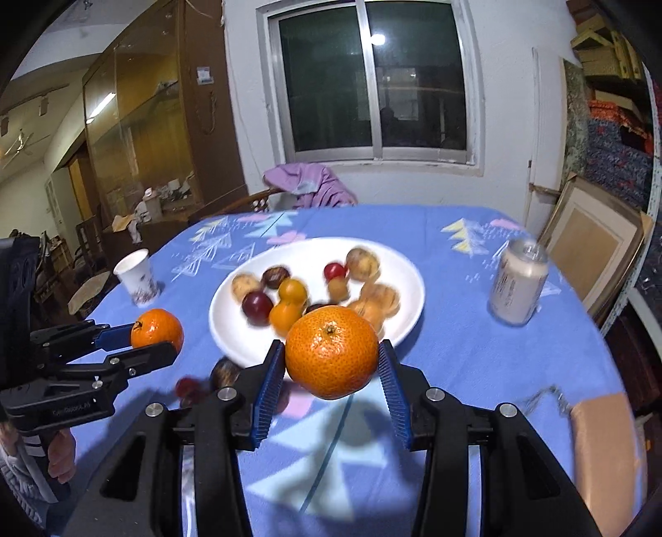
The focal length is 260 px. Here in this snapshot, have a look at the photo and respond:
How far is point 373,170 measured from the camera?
1.275 m

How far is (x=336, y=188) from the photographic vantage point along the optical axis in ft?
3.431

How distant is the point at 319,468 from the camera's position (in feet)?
0.526

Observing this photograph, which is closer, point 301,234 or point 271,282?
point 271,282

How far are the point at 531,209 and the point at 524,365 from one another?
4.455ft

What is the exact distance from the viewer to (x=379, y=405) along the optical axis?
0.203 m

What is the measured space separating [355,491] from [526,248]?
290mm

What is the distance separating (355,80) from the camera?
1.087 meters

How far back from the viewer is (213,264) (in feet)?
1.495

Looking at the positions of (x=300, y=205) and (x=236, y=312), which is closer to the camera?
(x=236, y=312)

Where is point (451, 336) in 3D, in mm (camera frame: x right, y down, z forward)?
(131, 60, 258)

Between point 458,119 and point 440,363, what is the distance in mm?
1405

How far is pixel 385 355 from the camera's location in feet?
0.357

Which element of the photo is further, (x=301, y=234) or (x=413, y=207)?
(x=413, y=207)

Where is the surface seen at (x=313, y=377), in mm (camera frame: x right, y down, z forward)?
(-8, 42, 107)

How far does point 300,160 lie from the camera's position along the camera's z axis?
4.736 feet

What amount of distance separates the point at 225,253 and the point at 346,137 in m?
1.175

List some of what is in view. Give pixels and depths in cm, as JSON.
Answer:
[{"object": "plate", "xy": [407, 289], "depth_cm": 29.5}, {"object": "counter", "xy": [476, 351], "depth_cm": 23.3}]
